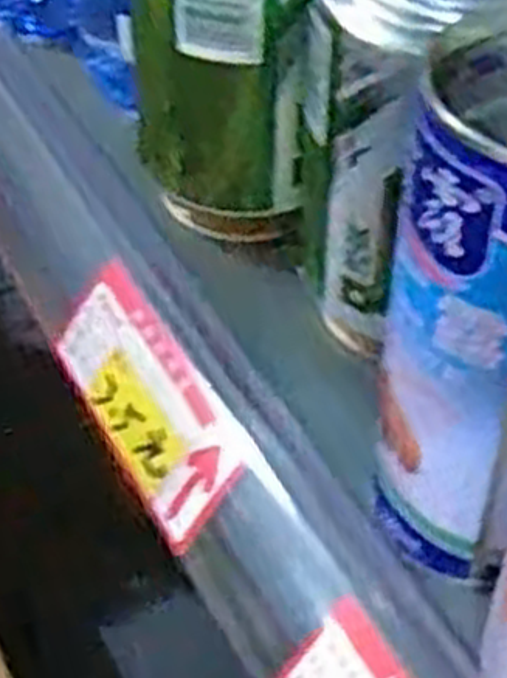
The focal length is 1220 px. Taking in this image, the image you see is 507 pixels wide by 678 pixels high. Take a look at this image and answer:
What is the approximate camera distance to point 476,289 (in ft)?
0.74

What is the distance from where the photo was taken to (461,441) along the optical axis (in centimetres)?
26.2

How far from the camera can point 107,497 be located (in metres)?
0.74

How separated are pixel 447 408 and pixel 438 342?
0.069 feet

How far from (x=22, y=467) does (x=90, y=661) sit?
12.8 centimetres

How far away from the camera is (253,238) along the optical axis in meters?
0.37

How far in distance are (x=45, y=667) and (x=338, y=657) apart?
1.621 feet

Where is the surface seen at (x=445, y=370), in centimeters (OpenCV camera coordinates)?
(4.0, 0.6, 24.9)

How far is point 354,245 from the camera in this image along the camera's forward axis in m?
0.31

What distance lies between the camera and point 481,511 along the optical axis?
0.27 m

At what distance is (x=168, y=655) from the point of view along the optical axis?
0.75m

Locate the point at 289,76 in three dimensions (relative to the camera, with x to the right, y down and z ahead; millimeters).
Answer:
(10, -71, 327)

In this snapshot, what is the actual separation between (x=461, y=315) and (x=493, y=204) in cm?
3.0

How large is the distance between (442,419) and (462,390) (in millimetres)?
14

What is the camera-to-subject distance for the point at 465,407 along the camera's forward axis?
0.25 meters

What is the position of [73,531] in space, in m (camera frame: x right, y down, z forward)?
(-0.105, 0.113, 0.739)

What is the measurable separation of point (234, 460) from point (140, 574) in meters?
0.43

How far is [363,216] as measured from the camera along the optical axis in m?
0.30
